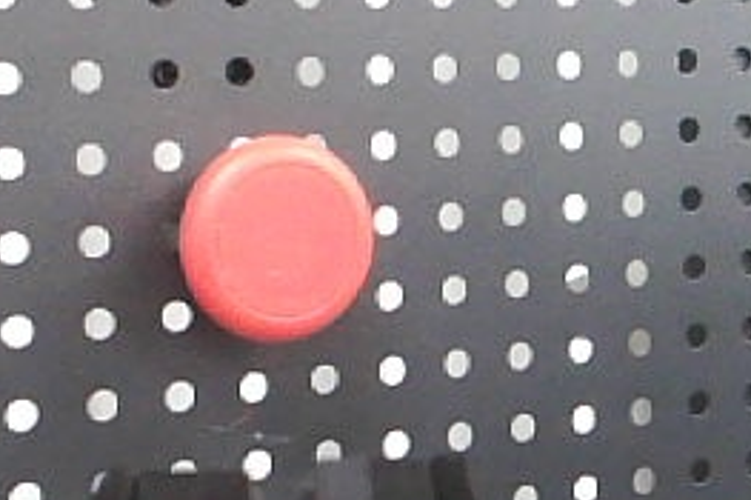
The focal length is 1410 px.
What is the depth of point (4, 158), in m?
0.263
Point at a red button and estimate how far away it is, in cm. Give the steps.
Position in the image: (275, 232)
Endpoints: (276, 135), (276, 341)
Apparent size = 341 - 135 = 206 px
True size: about 3.9 cm
Depth = focal length * true size / apparent size = 1410 * 3.9 / 206 = 26.7 cm
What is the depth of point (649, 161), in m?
0.323
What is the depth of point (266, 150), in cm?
25.9
